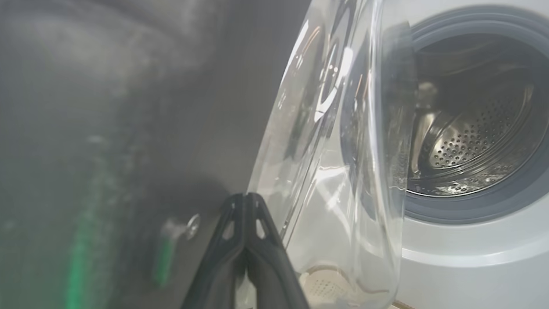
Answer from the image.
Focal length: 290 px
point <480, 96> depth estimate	43 cm
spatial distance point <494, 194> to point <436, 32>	27 cm
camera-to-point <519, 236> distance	47 cm
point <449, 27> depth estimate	39 cm
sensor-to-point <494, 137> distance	45 cm
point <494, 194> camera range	46 cm
